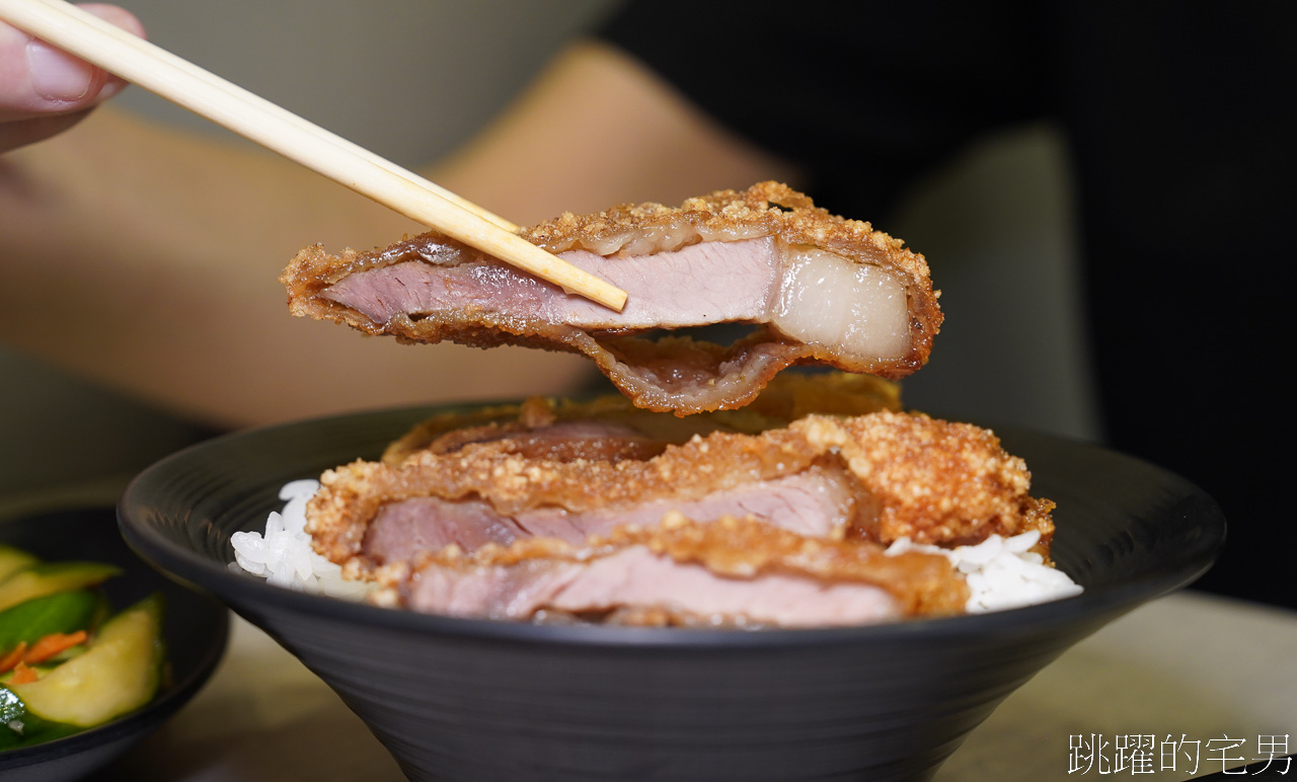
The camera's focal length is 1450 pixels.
Estimate how far from the lens the fried pork cutlet slice at (x=685, y=479) is. Report lengths in centimeters. About 22.4 centimetres.
How much distance separates the camera from the pickled cucumber slice at (x=104, y=672) in centimeters? About 24.7 centimetres.
Is the point at (x=920, y=467) out past 12 centimetres from the camera? Answer yes or no. Yes.
Length of the straight line joining the point at (x=920, y=467) and the pickled cucumber slice at (x=104, y=672) in centimeters? About 14.1 centimetres.
In this picture, how far from the camera is the point at (x=886, y=488) in centimeters? About 22.2 centimetres.
Based on this photo, what's the distance between the point at (x=350, y=540) and the fried pork cutlet slice at (x=685, y=479) in centimeters? About 5.3 centimetres.
